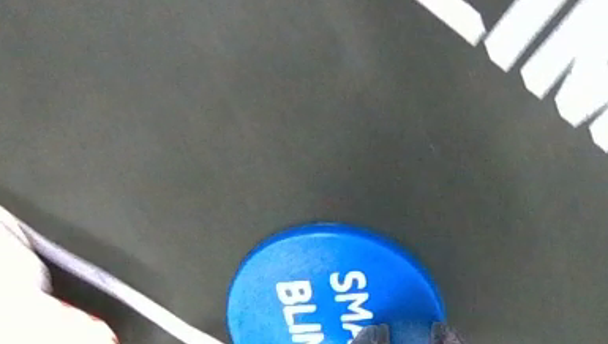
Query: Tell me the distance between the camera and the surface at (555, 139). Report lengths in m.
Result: 0.125m
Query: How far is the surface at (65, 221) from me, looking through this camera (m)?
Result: 0.159m
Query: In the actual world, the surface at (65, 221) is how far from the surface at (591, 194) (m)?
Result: 0.112m
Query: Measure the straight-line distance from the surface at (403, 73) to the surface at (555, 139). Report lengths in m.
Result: 0.031m
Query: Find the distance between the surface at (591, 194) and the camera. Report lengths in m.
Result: 0.128m
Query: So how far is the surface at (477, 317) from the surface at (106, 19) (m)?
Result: 0.095m
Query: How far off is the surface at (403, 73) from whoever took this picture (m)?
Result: 0.128m
